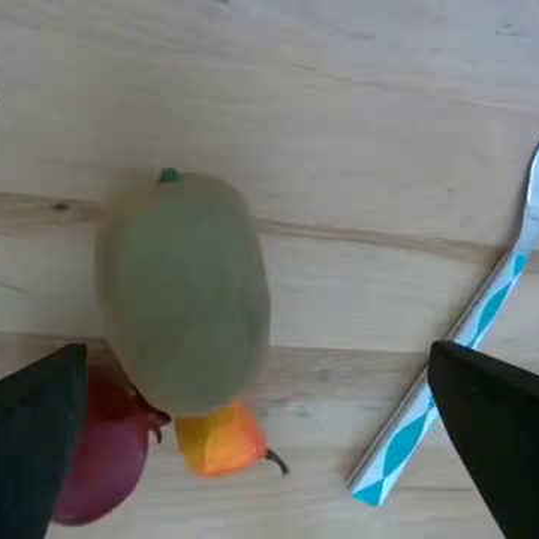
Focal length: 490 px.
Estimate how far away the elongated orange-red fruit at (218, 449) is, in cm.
17.8
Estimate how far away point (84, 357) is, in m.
0.105
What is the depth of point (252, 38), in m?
0.142
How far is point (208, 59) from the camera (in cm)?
14.3
